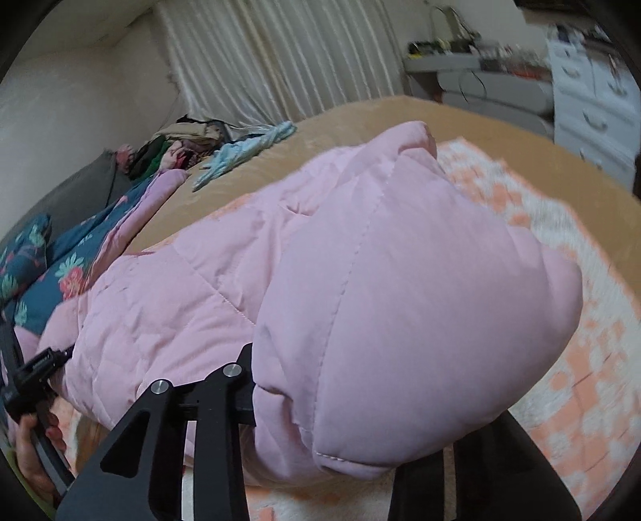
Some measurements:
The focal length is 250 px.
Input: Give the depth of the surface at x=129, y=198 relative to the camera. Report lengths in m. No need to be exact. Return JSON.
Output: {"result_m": 0.9}
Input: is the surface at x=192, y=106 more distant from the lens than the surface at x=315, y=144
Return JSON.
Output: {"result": true}
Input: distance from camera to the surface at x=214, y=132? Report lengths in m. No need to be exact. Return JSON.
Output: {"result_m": 1.9}
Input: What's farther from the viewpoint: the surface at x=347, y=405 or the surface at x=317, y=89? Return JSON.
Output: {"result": "surface at x=317, y=89"}
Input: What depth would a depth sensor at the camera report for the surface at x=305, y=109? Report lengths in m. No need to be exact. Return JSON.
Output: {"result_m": 2.2}
